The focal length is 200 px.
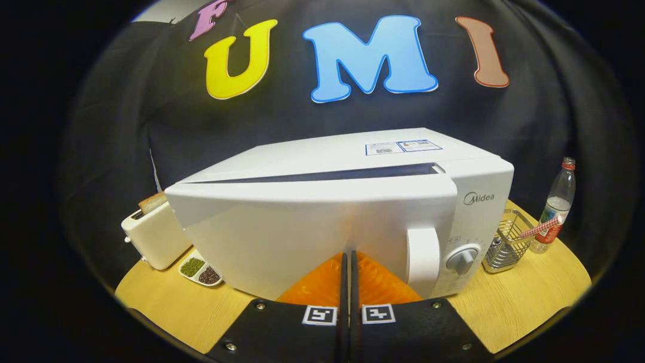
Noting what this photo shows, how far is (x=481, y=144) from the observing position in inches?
15.52

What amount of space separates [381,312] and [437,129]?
498 mm

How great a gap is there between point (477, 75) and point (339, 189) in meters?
0.548

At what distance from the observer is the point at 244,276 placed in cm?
22.1

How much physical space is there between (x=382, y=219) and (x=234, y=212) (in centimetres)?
11.7

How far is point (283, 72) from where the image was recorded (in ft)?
1.545

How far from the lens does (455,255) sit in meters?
0.141

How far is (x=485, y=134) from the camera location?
1.245 ft

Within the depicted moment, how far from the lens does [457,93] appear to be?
36.7 cm

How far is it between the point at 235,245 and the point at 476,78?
25.20 inches

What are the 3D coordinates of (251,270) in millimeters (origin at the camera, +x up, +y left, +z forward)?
(-121, 89, 202)

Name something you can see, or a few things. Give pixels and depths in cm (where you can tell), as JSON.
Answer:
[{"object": "clear plastic bottle", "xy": [555, 207]}, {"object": "cream toaster", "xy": [154, 237]}, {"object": "white box-shaped microwave", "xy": [344, 210], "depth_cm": 12.1}, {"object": "small white divided dish", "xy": [201, 270], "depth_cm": 34.1}, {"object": "wire mesh basket", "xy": [503, 249]}, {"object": "white handle", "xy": [422, 260], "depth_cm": 10.0}]

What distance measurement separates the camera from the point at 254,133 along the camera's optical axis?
556mm

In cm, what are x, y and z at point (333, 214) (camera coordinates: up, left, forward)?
(-2.4, -0.7, 12.4)

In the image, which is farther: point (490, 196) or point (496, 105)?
point (496, 105)

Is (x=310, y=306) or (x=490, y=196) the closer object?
(x=310, y=306)

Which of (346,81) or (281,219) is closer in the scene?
(281,219)

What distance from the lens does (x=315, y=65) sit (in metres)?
0.444
